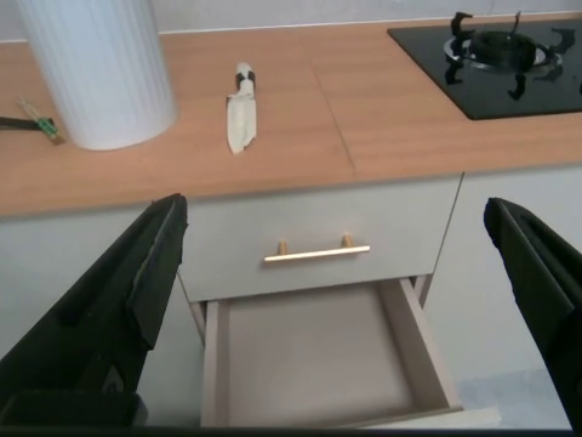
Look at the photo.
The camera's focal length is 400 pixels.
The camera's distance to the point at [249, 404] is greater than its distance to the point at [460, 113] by 87 mm.
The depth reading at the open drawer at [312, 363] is 605 mm.
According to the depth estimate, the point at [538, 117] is 471 mm from the camera.
